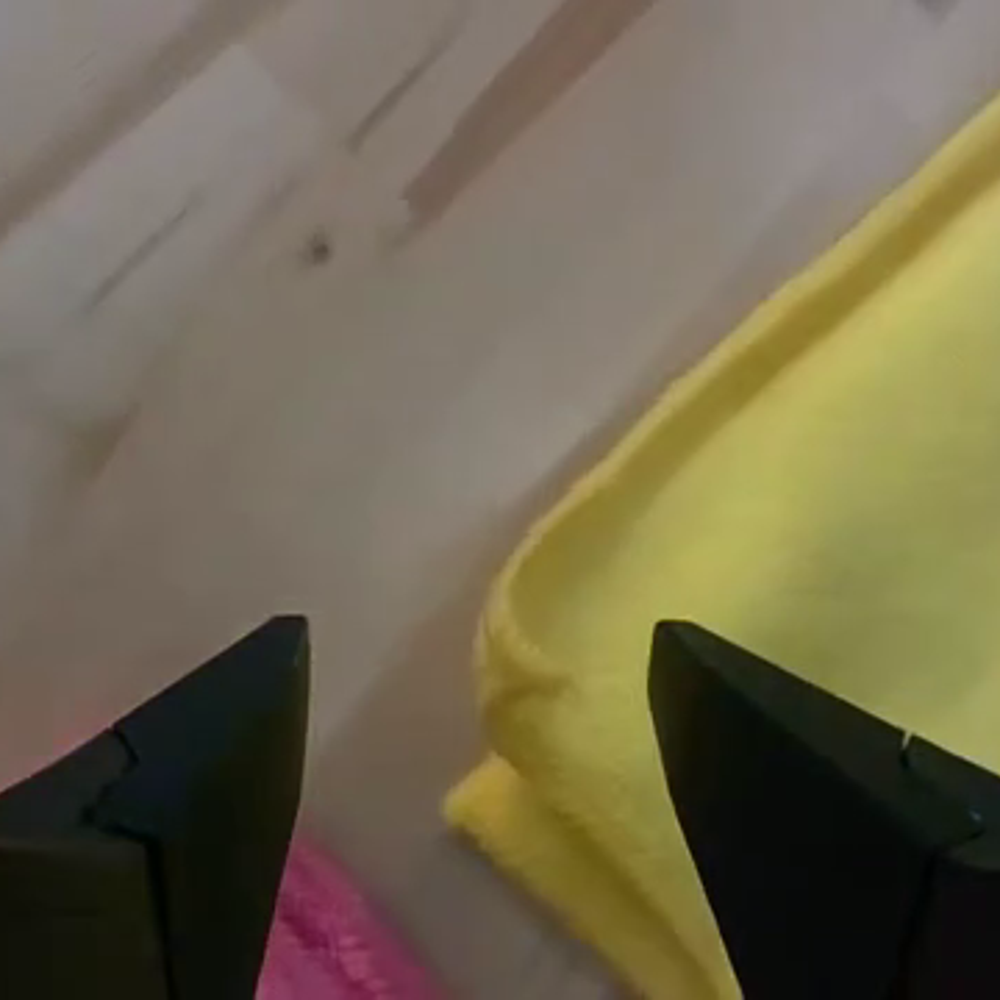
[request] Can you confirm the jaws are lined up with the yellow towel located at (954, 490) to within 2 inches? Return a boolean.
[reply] False
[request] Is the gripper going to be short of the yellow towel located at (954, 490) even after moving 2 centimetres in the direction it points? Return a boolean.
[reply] True
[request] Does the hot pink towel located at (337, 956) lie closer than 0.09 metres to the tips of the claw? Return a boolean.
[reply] True
